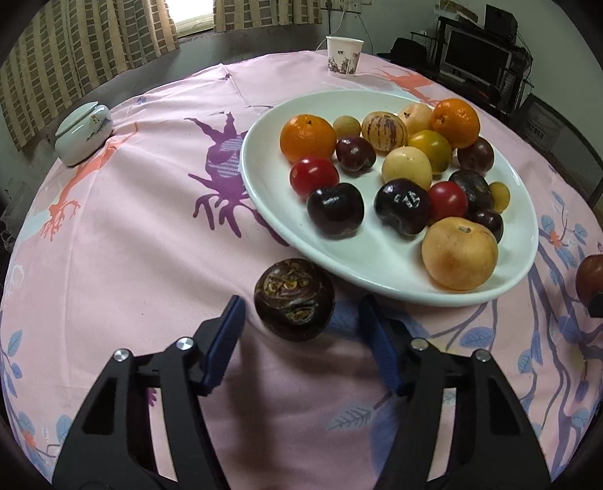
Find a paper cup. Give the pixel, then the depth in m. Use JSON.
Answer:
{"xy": [344, 57], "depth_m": 0.319}

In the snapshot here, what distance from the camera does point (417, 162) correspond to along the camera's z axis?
0.136m

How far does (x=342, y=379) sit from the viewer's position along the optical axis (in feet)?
0.317

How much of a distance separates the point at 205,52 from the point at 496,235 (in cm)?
112.1

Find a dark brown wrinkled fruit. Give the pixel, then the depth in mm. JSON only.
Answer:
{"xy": [294, 300], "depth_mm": 103}

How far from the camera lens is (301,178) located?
0.459 feet

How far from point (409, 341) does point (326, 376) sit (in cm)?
4.6

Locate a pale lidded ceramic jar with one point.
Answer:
[84,128]

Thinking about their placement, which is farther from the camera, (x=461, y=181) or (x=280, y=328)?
(x=461, y=181)

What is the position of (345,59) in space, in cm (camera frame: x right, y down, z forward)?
(8.1, -32.8, 32.4)

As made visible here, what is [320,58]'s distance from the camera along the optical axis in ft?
1.432

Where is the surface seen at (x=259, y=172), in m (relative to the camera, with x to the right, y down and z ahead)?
(-0.027, -0.044, 0.146)

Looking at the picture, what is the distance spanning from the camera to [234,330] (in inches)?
3.81

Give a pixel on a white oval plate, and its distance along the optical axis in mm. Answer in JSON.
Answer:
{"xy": [264, 181], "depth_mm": 143}

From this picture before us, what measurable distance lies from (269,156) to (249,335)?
0.407 feet

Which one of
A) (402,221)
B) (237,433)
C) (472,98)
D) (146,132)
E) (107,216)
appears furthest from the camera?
(472,98)

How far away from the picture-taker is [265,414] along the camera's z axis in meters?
0.087

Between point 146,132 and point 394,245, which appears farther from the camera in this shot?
point 146,132

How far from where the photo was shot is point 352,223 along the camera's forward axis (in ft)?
0.414

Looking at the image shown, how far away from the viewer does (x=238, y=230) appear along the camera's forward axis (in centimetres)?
14.4

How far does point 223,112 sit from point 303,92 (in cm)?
12.9
